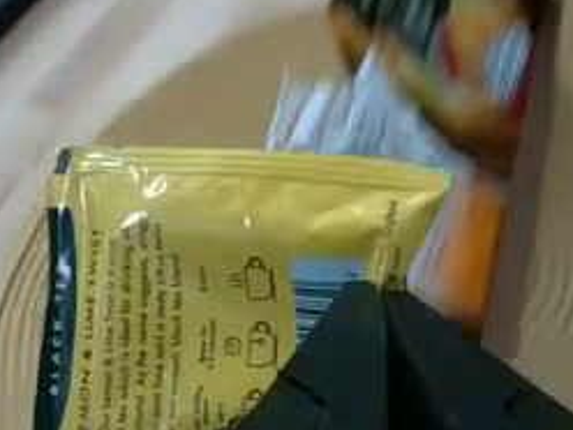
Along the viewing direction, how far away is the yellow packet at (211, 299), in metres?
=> 0.129 metres.
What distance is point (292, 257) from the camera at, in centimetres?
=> 12.6 centimetres.
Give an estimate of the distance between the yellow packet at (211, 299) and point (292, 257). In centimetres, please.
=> 1.6 centimetres.
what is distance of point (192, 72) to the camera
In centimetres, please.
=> 41.7 centimetres.
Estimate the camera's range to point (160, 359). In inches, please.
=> 5.1 inches.
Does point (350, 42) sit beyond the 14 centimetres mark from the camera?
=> Yes.
